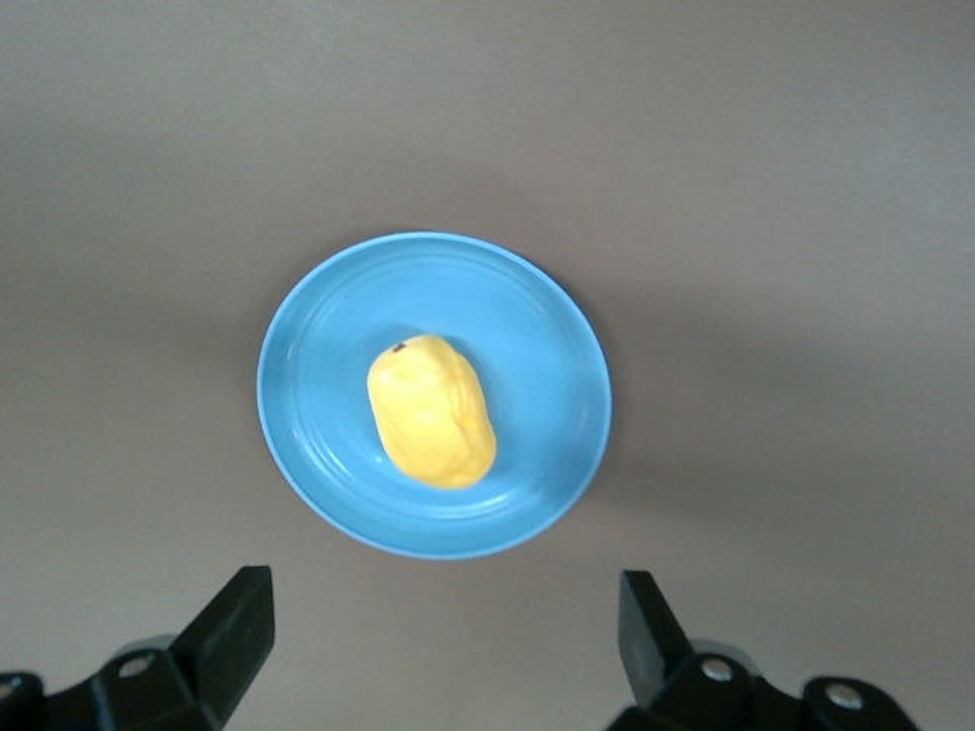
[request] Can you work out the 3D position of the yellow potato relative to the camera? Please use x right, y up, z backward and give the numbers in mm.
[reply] [-34, -10, -297]
